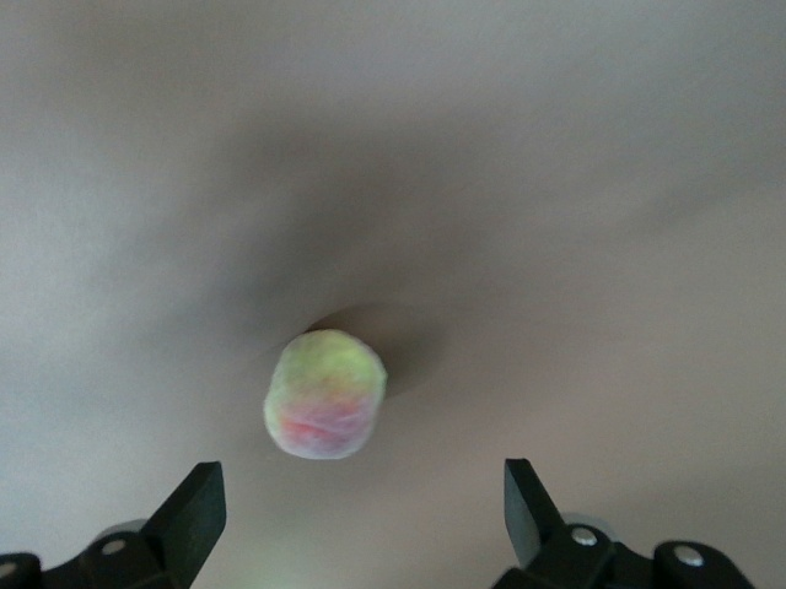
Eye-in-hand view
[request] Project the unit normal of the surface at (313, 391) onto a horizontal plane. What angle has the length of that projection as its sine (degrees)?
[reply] Around 45°
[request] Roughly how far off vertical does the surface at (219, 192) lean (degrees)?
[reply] Around 90°
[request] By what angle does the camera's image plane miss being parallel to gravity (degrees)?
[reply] Around 61°
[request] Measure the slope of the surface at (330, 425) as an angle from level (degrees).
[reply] Around 27°
